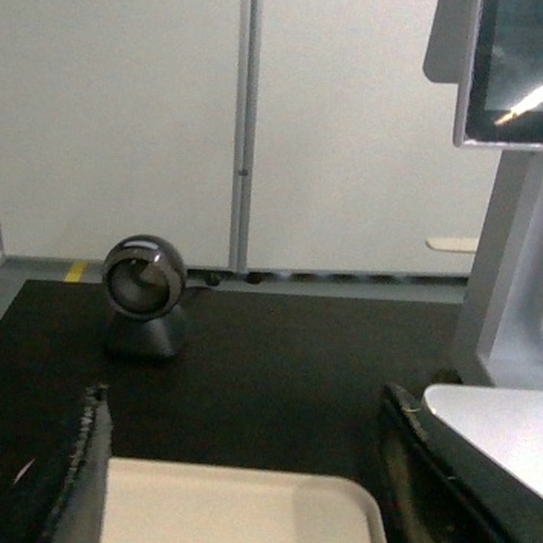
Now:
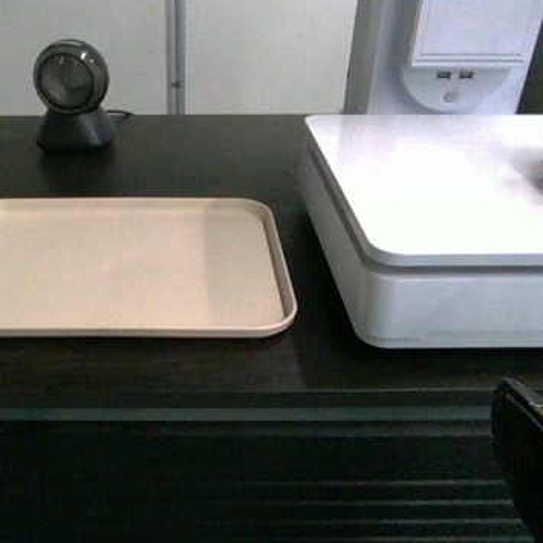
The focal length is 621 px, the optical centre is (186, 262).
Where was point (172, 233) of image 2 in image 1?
[256, 526]
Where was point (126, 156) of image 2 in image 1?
[201, 360]
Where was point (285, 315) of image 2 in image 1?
out of view
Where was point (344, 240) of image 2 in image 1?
out of view
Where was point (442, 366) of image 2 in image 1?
out of view
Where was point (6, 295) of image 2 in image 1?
out of view
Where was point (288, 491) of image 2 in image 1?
out of view
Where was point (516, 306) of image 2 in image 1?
out of view
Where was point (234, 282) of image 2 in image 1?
out of view
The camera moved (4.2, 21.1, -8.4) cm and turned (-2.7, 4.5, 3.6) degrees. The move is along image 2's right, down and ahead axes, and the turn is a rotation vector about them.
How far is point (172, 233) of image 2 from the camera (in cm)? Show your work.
In image 1: (256, 526)
Lens distortion: small
Without the rotation = (256, 526) rotated by (2.7, -4.5, -3.6) degrees = (221, 487)
Disparity in y = 487 - 233 = 254 px
Pixels from centre = 487 - 262 = 225 px
Depth = (focal length · move down - pixels from centre · move ahead) / disparity = (621 · 21.1 - 225 · (-8.4)) / 254 = (13103.1 - (-1890)) / 254 = 14993.1 / 254 = 59.0 cm
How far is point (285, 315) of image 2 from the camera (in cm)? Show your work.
In image 1: out of view, so can't triangulate
Estimated depth ≈ 46.4 cm
